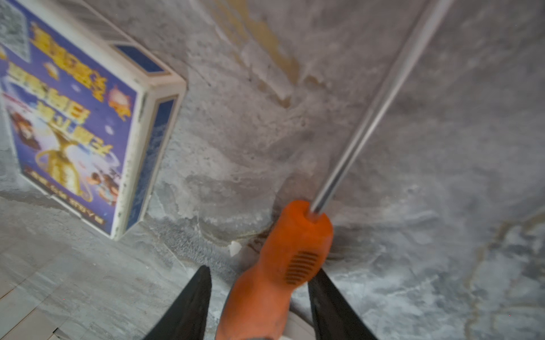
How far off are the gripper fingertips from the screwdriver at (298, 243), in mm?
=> About 40 millimeters.
